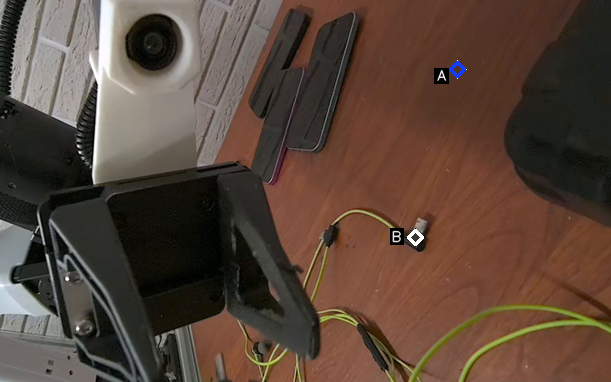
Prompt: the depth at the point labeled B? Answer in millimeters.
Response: around 281 mm

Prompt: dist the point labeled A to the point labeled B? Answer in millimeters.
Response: around 120 mm

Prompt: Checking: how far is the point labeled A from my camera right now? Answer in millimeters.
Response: around 299 mm

